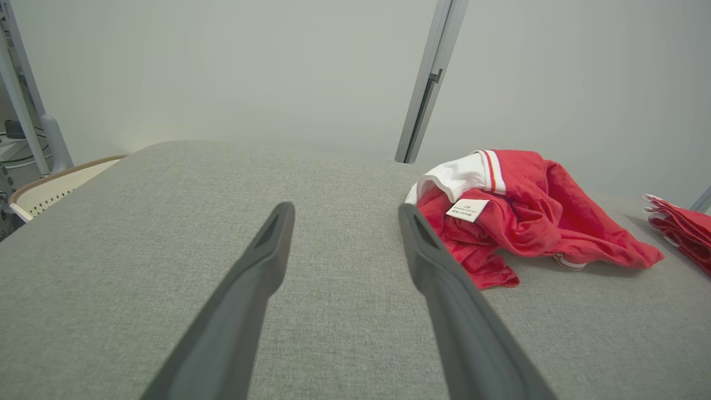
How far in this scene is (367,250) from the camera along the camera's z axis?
0.27 metres

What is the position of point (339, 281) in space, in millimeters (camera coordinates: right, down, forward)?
(-14, 78, 234)

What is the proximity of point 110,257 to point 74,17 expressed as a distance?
742mm

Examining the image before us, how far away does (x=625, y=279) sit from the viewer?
29.4 cm

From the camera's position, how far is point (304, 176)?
0.38 meters

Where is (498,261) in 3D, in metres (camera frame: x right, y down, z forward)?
(0.142, 0.070, 0.268)

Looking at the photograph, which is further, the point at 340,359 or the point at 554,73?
the point at 554,73

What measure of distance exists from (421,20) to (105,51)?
0.77 m

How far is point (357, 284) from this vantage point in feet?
0.77

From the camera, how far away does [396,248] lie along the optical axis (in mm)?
280

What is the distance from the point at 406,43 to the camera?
642mm

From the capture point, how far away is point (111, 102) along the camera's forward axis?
697mm

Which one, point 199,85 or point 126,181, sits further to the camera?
point 199,85

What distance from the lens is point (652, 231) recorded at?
415 mm

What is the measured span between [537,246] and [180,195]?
368 millimetres

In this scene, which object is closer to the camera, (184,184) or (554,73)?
(184,184)

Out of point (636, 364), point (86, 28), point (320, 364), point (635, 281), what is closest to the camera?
point (320, 364)

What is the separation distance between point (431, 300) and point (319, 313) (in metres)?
0.16

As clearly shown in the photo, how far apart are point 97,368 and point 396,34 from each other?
72.2 centimetres

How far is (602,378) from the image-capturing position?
200mm

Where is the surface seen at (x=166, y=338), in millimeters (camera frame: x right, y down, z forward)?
(-129, 100, 179)

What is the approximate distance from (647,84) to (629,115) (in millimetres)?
87

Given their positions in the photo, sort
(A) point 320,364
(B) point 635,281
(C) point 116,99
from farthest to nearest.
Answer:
(C) point 116,99 > (B) point 635,281 > (A) point 320,364
